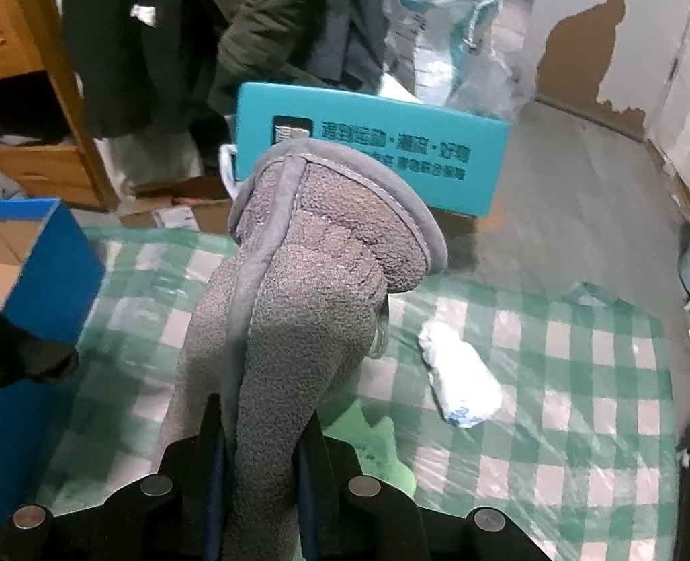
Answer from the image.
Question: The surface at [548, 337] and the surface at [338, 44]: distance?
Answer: 0.405 metres

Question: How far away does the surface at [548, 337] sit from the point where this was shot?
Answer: 0.369 metres

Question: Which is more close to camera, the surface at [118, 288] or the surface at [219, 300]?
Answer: the surface at [219, 300]

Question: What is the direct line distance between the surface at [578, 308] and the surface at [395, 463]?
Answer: 0.242 metres

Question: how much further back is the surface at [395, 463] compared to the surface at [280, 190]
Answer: 0.184 metres

